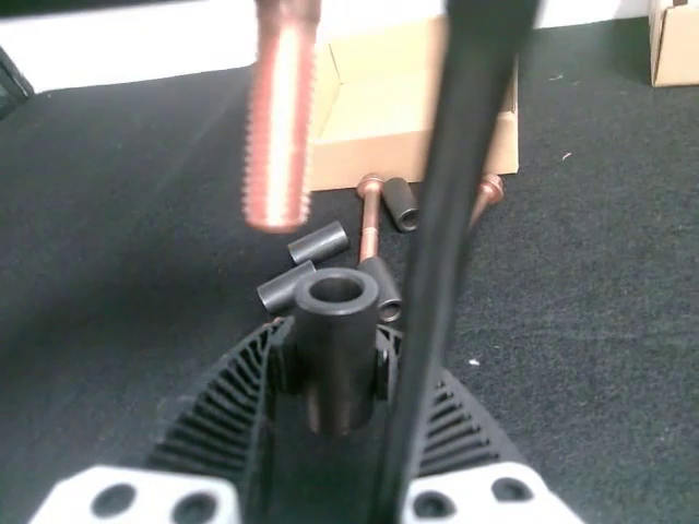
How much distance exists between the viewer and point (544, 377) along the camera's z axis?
199mm

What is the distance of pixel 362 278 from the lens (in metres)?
0.112

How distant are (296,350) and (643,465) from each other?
0.440ft

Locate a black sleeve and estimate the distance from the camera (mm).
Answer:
(336, 343), 104 mm

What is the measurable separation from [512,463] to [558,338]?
14.4 cm

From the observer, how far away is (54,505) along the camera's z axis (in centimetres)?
6.9

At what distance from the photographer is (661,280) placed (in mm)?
214

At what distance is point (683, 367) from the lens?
0.612 ft

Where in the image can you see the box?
(403,98)

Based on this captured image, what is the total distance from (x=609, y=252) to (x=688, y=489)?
10.7 cm

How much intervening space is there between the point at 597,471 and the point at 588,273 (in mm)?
90

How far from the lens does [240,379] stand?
0.331 feet

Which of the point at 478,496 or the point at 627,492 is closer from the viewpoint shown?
the point at 478,496

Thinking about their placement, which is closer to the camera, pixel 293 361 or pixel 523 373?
pixel 293 361

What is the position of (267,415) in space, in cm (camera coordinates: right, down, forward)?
(-1.5, 3.1, 9.5)

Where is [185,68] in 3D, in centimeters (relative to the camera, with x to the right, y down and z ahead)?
(-17.4, -20.3, 54.7)

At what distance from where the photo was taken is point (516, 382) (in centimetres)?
20.2

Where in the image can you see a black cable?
(448, 250)

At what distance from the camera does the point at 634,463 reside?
0.554 feet

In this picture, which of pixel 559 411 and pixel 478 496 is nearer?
pixel 478 496
